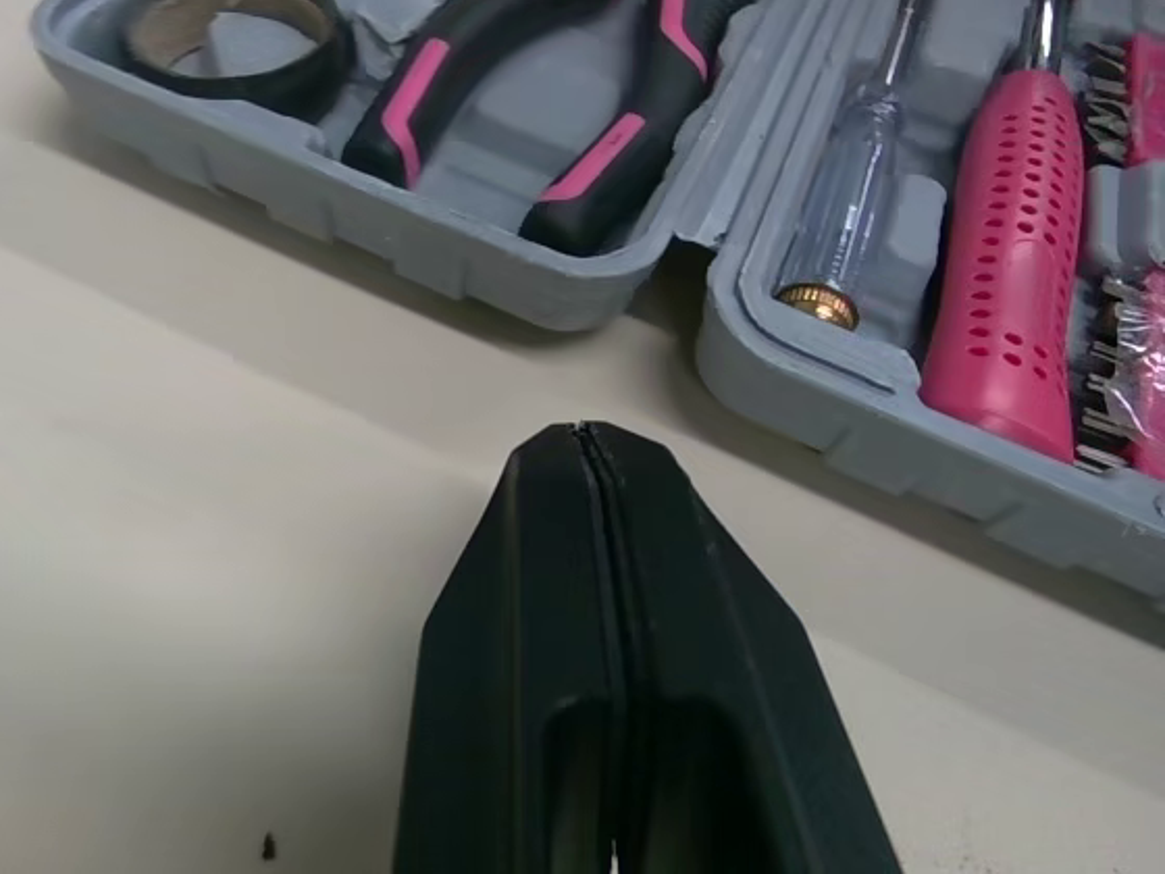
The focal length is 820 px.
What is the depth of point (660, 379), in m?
0.129
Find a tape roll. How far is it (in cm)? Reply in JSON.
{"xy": [242, 78], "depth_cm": 14.2}
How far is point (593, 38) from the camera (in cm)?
16.9
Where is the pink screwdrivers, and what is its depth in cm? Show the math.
Location: (1007, 227)
Edge pixels: (956, 205), (1081, 209)
Apparent size = sqrt((1081 - 956)**2 + (209 - 205)**2) = 125 px
True size ~ 2.1 cm
Depth = focal length * true size / apparent size = 820 * 2.1 / 125 = 13.8 cm
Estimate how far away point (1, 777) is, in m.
0.090
